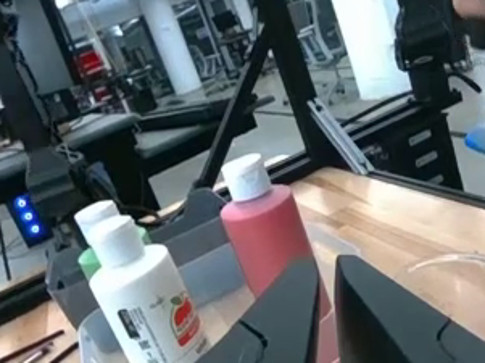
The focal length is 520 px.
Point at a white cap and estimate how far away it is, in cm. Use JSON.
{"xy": [247, 178], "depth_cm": 35.3}
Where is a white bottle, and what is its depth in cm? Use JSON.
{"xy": [139, 291], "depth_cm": 31.5}
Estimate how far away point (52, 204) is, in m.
0.685
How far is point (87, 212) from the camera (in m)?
0.334
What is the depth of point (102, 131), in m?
1.091
